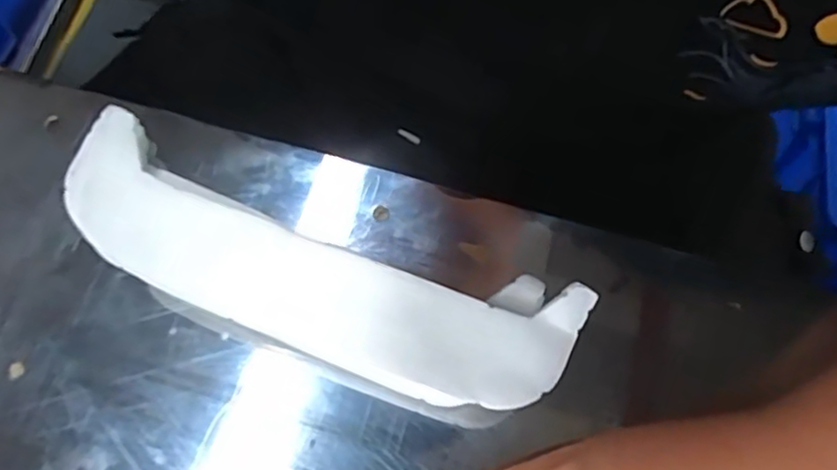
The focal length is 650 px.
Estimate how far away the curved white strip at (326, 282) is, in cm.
26.5
